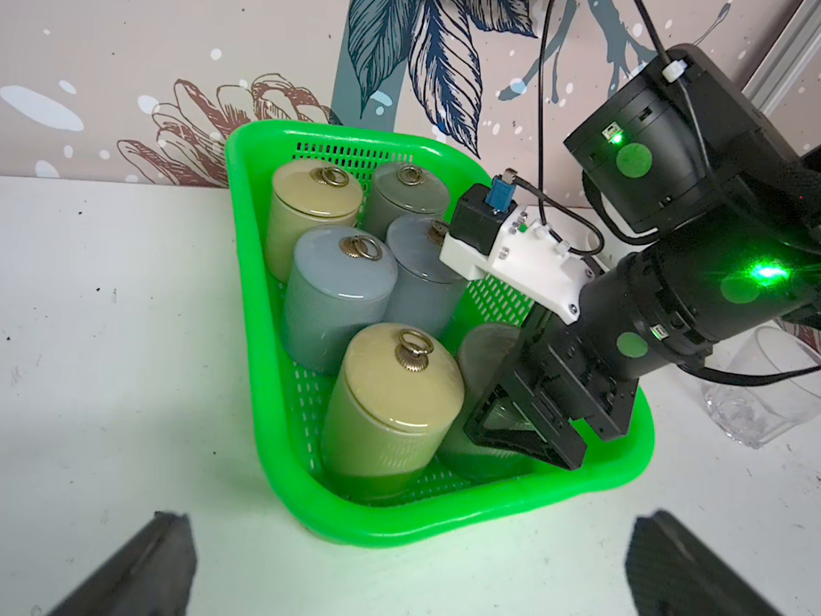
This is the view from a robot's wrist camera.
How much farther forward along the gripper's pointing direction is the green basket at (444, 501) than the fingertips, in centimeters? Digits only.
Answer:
10.2
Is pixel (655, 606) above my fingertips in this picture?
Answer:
no
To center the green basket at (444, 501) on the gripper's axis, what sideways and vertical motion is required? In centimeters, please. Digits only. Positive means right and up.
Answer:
[+1.5, -12.3]
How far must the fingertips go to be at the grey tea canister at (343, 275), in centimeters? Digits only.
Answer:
26.1
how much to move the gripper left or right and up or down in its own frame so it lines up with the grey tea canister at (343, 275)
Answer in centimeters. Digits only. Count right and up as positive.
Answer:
[-5.0, -8.1]
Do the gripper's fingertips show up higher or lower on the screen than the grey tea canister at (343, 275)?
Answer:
lower
